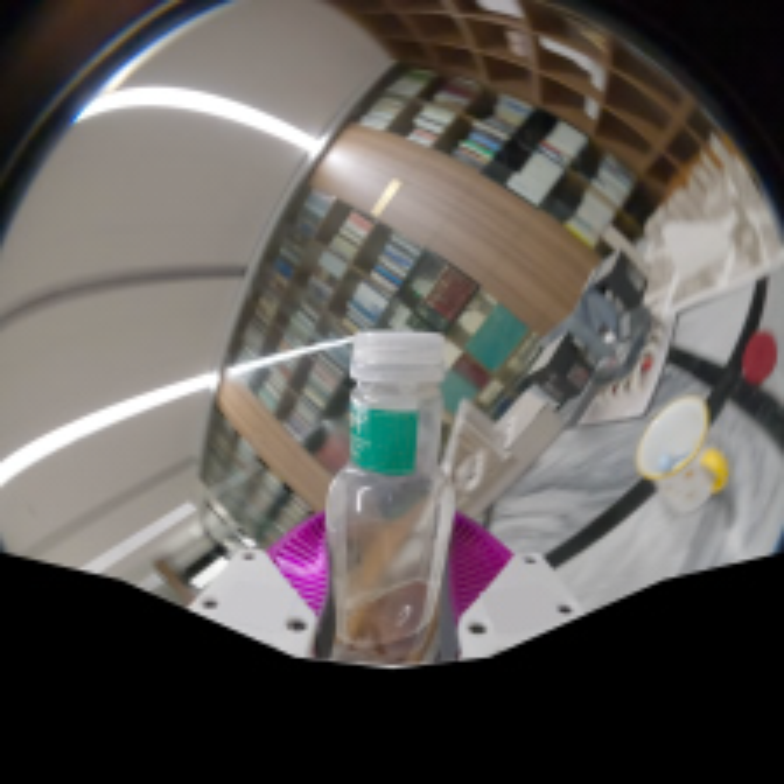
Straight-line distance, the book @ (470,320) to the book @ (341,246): 49 inches.
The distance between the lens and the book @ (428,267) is 85 inches.
